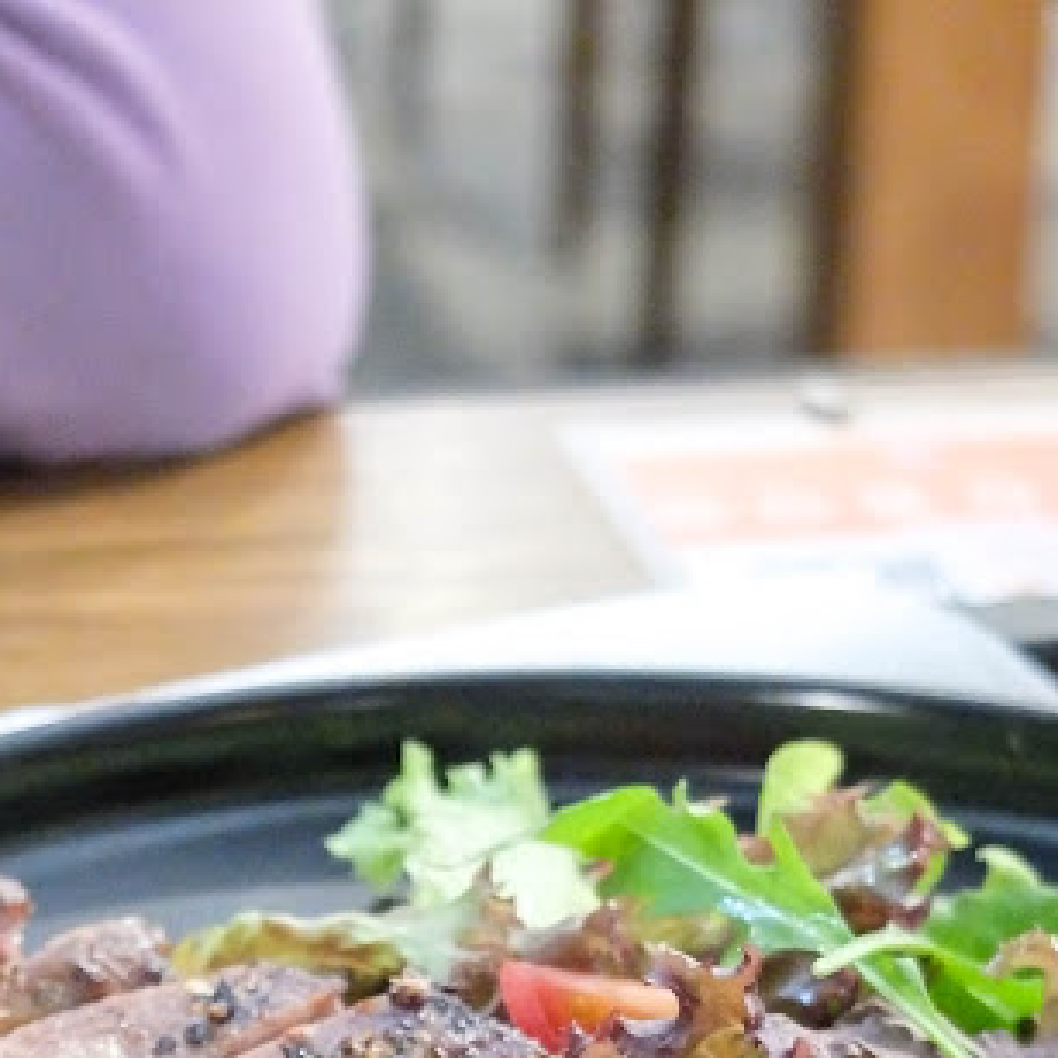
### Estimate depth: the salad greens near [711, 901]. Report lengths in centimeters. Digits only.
57

